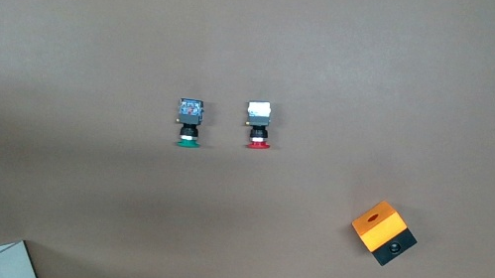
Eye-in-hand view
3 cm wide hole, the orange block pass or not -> no
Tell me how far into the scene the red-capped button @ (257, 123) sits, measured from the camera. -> approximately 62.9 cm
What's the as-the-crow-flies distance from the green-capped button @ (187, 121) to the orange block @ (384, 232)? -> approximately 36.5 cm
